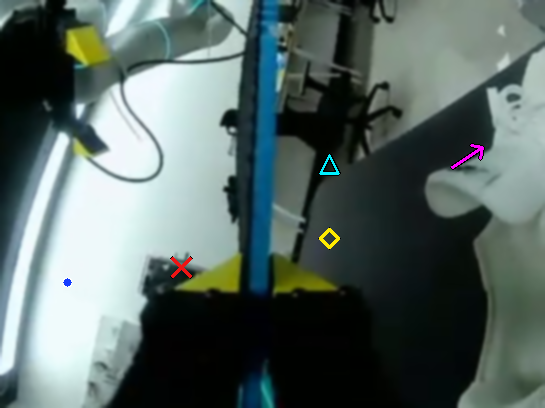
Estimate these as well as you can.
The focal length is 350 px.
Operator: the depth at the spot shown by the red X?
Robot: about 2.68 m
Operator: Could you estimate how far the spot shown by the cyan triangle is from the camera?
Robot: about 3.23 m
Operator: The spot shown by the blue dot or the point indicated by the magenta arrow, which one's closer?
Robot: the point indicated by the magenta arrow
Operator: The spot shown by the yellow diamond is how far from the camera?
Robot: about 0.78 m
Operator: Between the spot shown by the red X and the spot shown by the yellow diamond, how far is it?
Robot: about 2.13 m
